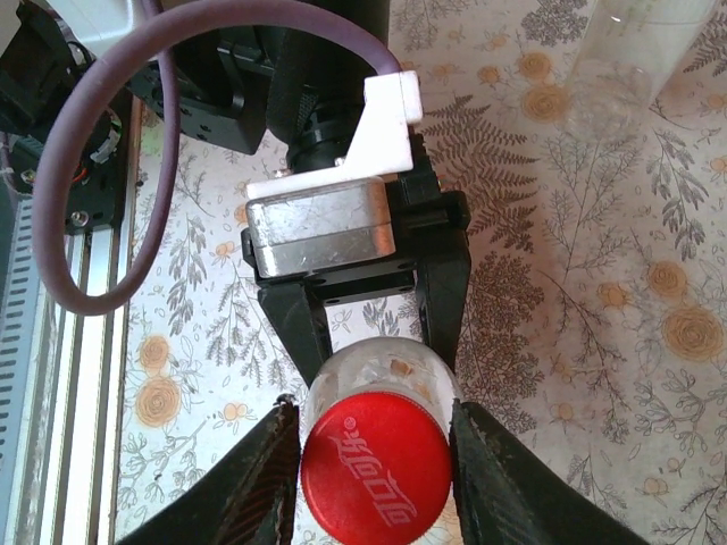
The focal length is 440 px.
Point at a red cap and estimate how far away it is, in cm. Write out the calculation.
Position in the image: (377, 466)
Edges: (301, 468), (450, 468)
Size in the image = 450 − 301 = 149 px
True size ≈ 3.0 cm
Distance = focal length × true size ÷ size in the image = 440 × 3.0 ÷ 149 = 8.9 cm
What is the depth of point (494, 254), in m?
0.346
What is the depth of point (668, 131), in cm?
35.1
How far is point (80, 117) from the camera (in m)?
0.101
